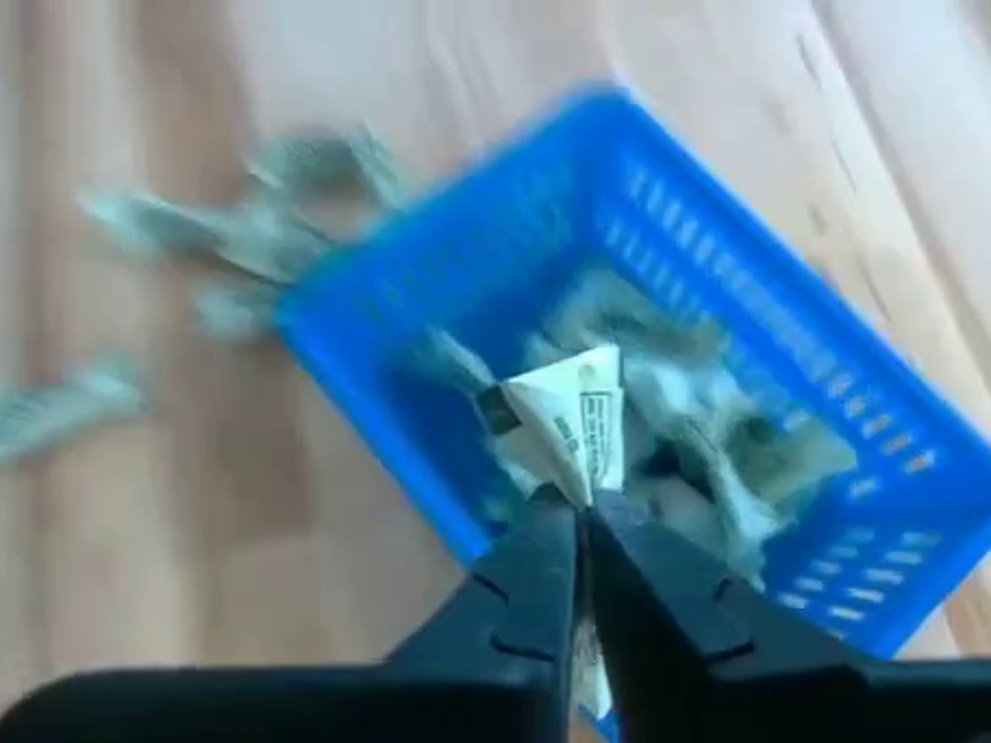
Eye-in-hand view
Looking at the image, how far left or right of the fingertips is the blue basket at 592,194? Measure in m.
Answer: right 0.012 m
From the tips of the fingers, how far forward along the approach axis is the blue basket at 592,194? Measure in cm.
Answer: 13.3 cm
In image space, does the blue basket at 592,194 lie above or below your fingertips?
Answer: above
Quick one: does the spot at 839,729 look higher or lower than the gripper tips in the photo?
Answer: lower
